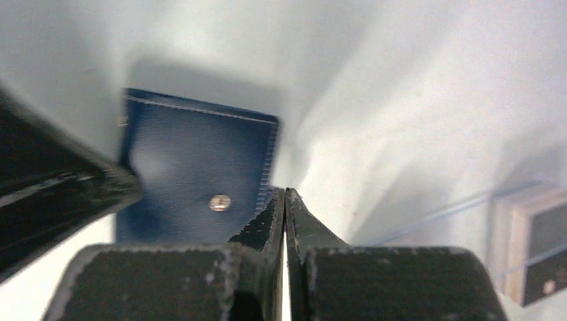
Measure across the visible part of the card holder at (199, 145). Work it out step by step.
Real size ≈ 7.5 cm
Edges: (121, 165), (269, 178)
Size in the image = √((269 - 121)² + (178 - 165)²) = 149 px
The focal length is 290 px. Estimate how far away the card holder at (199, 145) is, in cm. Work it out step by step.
Depth = focal length · real size / size in the image = 290 · 7.5 / 149 = 14.6 cm
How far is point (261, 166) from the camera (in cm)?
15.8
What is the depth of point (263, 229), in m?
0.091
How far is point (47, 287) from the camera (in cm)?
15.8
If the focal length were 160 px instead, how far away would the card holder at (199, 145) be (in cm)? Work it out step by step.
Depth = focal length · real size / size in the image = 160 · 7.5 / 149 = 8.1 cm
